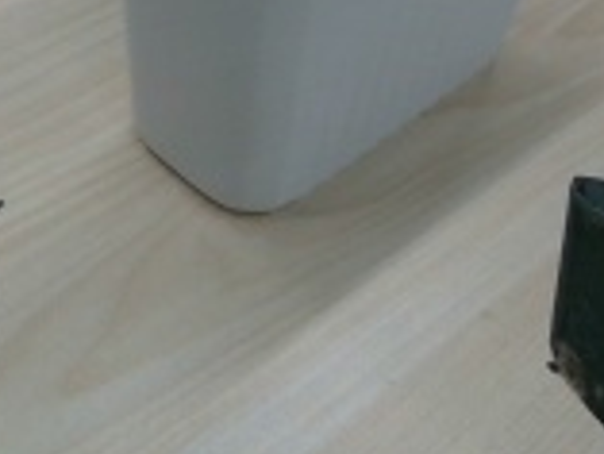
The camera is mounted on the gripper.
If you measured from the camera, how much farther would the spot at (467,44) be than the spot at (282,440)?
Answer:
approx. 7.1 cm
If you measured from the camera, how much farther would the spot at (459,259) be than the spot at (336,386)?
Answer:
approx. 3.5 cm
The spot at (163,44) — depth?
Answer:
approx. 23.3 cm
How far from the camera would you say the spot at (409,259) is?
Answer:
approx. 26.2 cm
